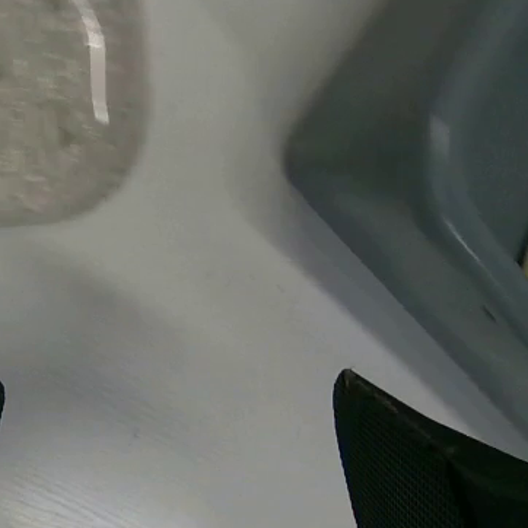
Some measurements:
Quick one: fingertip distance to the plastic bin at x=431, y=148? about 12.9 centimeters
